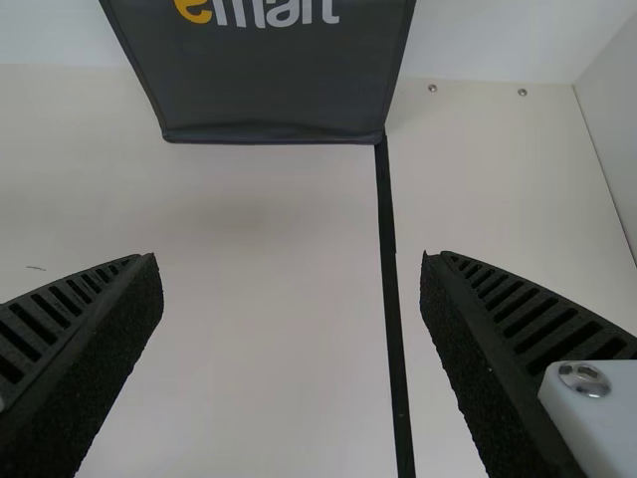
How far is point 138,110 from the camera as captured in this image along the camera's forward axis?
54.7 centimetres

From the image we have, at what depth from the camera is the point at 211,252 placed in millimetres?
462

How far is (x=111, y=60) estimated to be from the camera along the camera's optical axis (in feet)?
1.870

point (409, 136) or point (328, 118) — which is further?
point (409, 136)

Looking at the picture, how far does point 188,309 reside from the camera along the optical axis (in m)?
0.432

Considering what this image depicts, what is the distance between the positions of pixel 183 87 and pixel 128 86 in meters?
0.182

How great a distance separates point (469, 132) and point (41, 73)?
0.631 m

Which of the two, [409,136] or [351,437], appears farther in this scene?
[409,136]

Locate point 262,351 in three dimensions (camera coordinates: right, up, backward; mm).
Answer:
(-61, -120, -417)

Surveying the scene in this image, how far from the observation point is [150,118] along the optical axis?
542mm

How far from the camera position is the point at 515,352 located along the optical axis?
7.6 cm

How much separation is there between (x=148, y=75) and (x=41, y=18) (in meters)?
0.224

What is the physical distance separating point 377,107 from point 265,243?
0.217 m

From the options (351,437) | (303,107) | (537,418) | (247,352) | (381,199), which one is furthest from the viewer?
(381,199)

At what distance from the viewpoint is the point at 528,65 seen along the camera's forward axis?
1.895 feet

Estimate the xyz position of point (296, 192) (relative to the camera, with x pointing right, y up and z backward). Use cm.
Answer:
(-3.0, 5.9, -50.2)

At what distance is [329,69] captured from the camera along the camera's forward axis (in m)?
0.418

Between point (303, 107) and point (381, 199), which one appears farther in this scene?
point (381, 199)

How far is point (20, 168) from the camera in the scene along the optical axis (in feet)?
1.637

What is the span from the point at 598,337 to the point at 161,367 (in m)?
0.412

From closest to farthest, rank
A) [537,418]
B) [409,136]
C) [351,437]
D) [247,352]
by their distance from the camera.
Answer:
[537,418] < [351,437] < [247,352] < [409,136]

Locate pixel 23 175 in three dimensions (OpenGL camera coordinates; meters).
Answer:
(-0.379, 0.080, -0.495)

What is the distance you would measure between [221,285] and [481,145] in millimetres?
400
